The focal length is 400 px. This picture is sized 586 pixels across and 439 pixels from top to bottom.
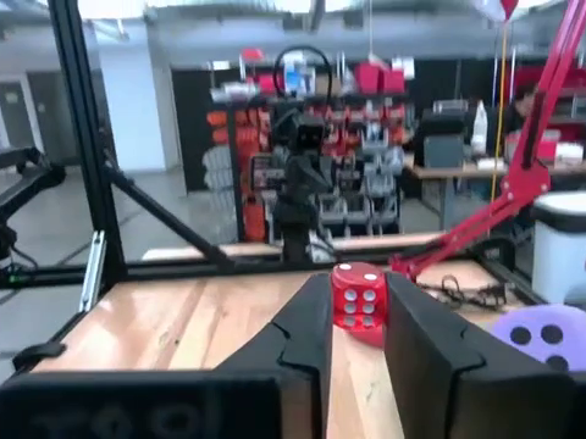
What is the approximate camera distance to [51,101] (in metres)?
4.405

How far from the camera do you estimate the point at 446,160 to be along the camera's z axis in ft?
7.010

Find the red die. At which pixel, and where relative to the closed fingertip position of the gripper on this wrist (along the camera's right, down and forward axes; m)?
(358, 296), offset (-0.002, -0.001, -0.017)

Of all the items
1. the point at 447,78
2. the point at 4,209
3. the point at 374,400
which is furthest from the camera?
the point at 447,78

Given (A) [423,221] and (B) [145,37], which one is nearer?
(A) [423,221]

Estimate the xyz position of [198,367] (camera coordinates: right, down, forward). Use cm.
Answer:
(-11.9, 18.8, 50.6)

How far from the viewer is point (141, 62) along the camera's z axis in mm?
4602

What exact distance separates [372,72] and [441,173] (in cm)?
65.9

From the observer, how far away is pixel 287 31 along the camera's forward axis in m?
4.446

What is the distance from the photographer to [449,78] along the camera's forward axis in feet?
14.307

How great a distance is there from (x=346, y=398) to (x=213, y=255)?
409 millimetres

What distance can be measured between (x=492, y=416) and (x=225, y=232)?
284.3 centimetres

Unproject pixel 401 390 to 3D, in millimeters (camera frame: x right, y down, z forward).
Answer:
(23, 36, 82)

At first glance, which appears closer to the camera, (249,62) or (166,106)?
(249,62)

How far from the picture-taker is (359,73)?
2.099m

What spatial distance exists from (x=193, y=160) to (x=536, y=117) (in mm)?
3832

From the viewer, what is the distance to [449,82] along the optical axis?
4.369 metres

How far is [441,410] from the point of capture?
6.2 centimetres
